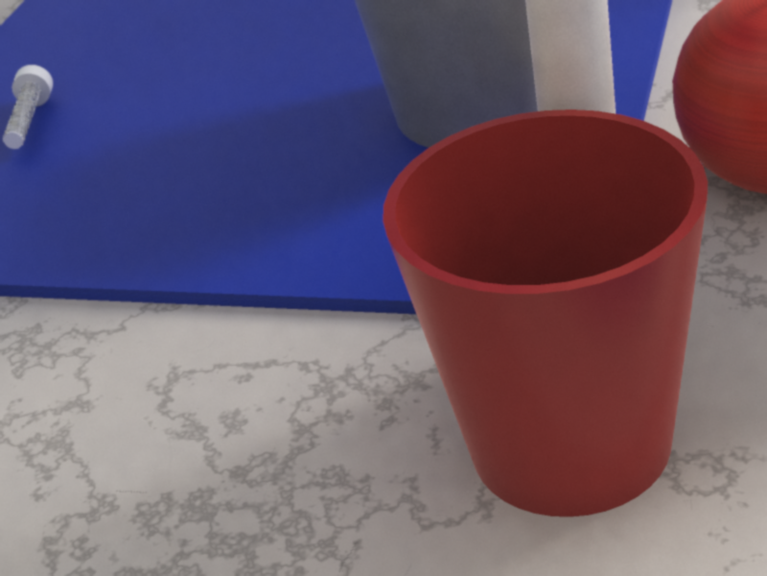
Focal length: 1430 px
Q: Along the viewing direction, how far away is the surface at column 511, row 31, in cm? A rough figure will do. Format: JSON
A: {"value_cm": 47}
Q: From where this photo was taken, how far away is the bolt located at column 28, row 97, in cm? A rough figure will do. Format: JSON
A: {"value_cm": 57}
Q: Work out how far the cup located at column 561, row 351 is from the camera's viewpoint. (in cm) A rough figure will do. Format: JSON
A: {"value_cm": 32}
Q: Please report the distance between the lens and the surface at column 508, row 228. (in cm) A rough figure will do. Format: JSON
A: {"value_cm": 38}
